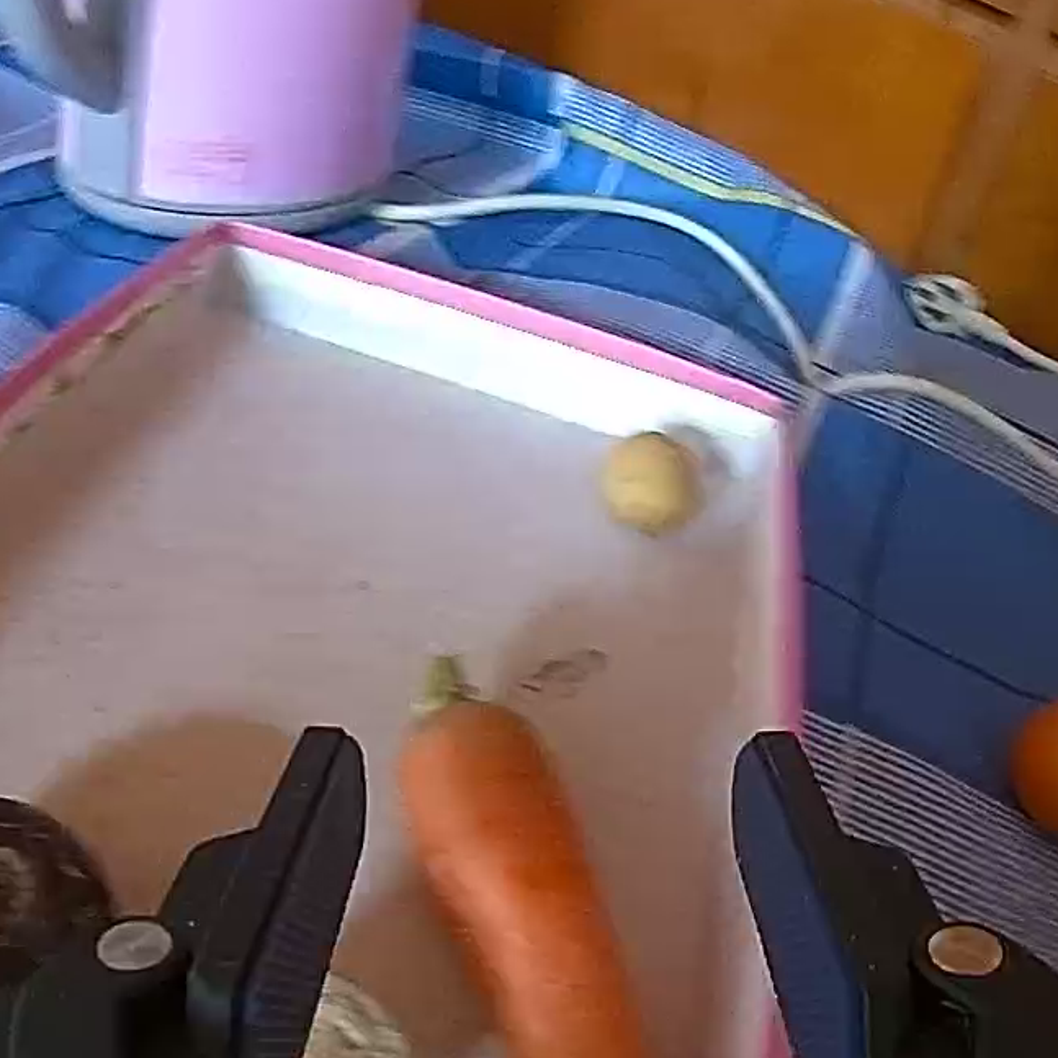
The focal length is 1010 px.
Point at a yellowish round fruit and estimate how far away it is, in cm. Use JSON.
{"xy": [648, 481], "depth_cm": 27.3}
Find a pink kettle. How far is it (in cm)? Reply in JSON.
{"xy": [221, 25], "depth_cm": 30.6}
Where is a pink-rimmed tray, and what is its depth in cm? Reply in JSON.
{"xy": [211, 525], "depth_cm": 23.4}
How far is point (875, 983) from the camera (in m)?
0.073
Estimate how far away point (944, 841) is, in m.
0.221
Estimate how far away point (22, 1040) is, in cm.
6.0
